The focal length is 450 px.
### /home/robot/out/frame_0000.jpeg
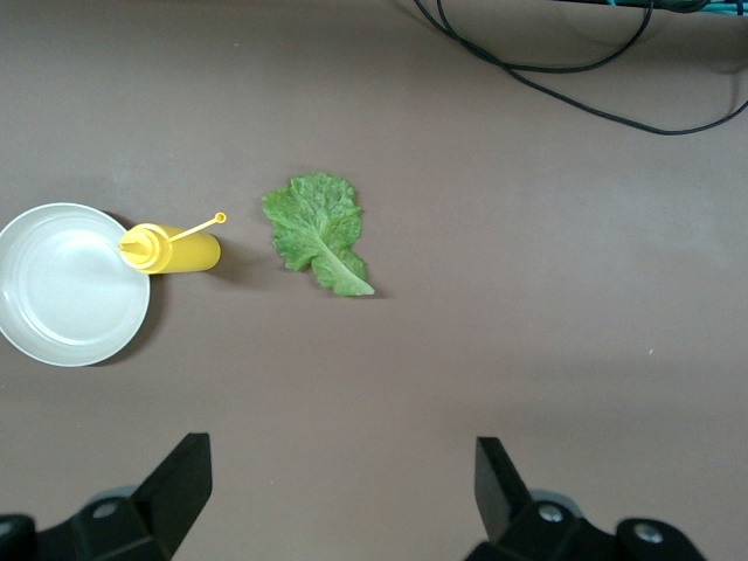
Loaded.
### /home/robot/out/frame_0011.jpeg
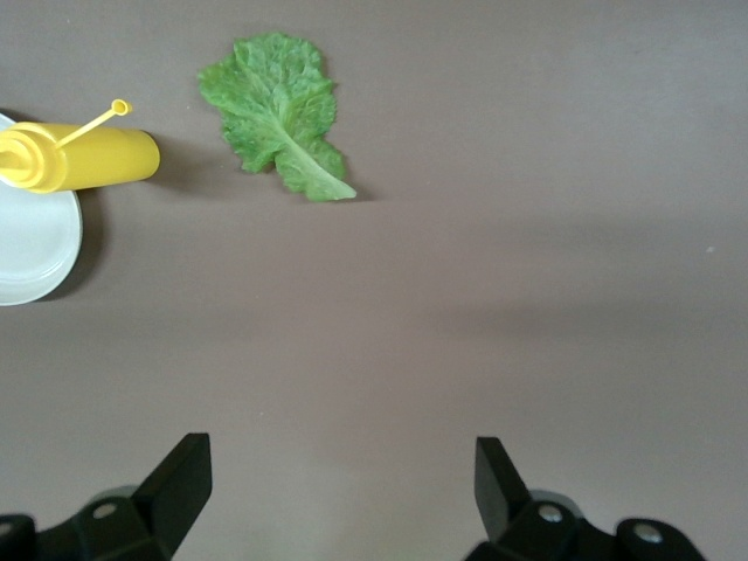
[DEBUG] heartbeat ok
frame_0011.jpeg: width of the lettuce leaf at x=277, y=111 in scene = 11.0 centimeters
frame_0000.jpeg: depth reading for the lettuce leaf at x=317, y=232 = 54.1 centimeters
